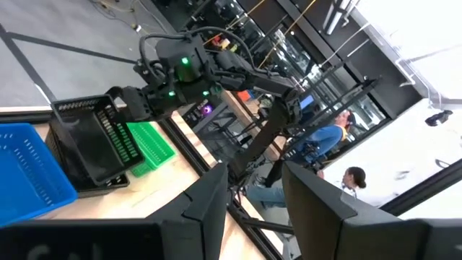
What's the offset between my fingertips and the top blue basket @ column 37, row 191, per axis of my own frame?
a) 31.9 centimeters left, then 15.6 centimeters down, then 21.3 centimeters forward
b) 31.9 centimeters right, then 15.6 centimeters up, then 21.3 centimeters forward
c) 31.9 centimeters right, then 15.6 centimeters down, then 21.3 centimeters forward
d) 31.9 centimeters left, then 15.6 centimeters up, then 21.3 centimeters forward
a
